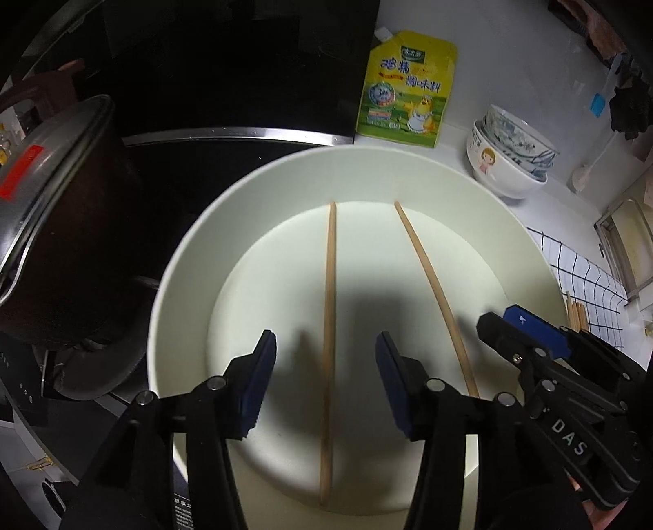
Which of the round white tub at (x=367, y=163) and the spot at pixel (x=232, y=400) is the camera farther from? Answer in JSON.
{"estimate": "round white tub at (x=367, y=163)"}
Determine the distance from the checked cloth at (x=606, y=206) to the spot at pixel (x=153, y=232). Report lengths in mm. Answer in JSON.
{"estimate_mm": null}
